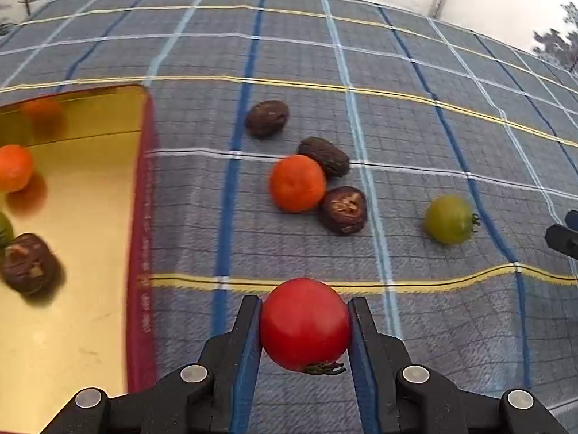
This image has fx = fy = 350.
Operator: What would you say the width of the orange fruit near 296,179 is (inches)? Digits only.
Robot: 1.5
Operator: What distance is the red fruit near 305,327 from the camera at (inches)? Digits only.
Robot: 4.1
Operator: Camera-to-orange fruit near 296,179 range (inches)? Digits only.
Robot: 8.9
Operator: Any idea how far the orange fruit near 296,179 is from the red fruit near 305,327 (inches)? Digits only.
Robot: 5.3
Operator: How much distance separates the camera from the dark brown fruit near 334,161 (inches)? Digits only.
Robot: 9.8
